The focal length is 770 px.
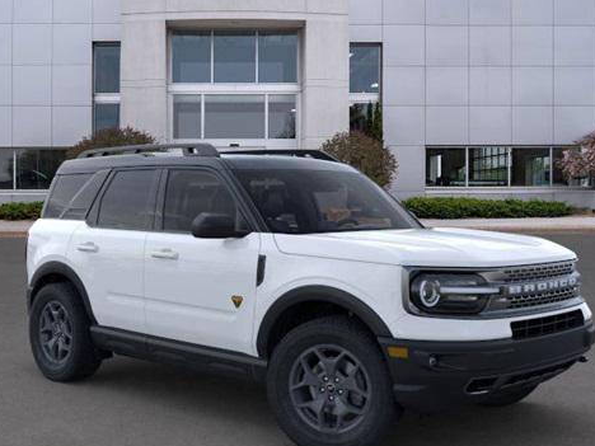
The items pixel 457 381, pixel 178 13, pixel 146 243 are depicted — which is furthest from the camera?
pixel 178 13

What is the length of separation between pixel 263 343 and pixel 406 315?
1.01 meters

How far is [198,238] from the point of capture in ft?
16.5

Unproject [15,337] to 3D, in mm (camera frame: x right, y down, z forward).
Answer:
(-2919, 1186, 7995)

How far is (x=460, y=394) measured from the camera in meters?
4.17

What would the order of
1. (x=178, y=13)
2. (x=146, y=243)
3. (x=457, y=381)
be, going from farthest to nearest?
1. (x=178, y=13)
2. (x=146, y=243)
3. (x=457, y=381)

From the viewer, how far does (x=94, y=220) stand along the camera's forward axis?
616cm

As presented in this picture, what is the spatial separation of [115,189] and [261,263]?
184cm

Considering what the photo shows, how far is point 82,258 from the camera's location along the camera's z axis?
606 cm

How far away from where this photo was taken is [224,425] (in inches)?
201

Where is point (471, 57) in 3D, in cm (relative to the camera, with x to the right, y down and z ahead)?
(667, -636, 2981)

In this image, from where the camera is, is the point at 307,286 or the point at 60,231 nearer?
the point at 307,286

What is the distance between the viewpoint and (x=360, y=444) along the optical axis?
433 cm

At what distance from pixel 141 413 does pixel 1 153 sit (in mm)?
26538

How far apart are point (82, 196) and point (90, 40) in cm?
2451

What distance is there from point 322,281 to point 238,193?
976 mm

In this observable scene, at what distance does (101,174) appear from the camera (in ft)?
20.6

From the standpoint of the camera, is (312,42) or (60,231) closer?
(60,231)

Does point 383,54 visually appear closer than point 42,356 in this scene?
No

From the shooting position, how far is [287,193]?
17.4 feet

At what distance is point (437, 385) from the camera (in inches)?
163

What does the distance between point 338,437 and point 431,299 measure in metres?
0.96

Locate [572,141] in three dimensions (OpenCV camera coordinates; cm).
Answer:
(1062, -315, 3013)
